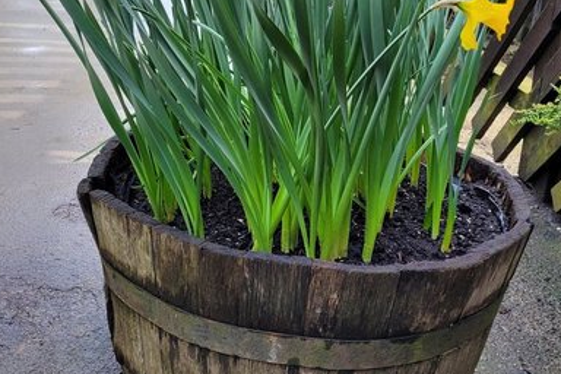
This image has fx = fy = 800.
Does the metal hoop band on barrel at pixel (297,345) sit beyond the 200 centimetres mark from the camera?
Nope
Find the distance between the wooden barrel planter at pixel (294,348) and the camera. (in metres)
1.057 metres
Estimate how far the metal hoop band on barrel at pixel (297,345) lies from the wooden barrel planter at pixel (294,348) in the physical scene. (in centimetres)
0.6 centimetres
